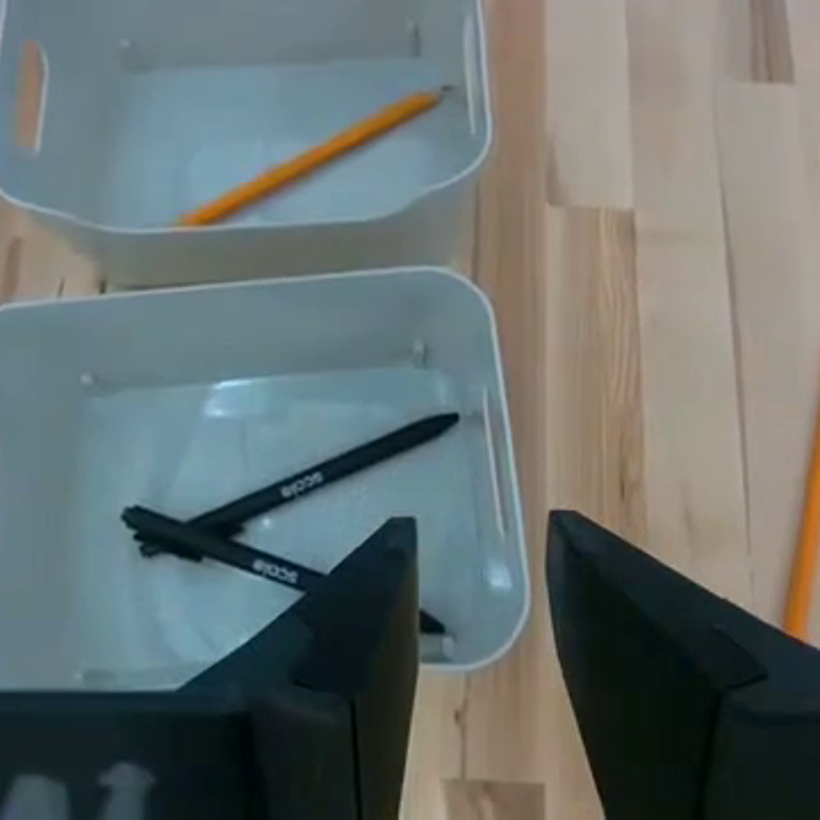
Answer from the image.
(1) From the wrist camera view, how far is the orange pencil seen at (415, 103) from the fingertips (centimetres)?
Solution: about 32 centimetres
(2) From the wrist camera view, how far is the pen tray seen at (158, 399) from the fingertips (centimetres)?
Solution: about 26 centimetres
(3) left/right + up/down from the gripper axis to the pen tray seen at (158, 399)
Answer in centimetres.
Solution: 13 centimetres left, 5 centimetres down
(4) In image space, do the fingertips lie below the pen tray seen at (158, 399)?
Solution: yes
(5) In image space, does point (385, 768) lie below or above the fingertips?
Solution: below
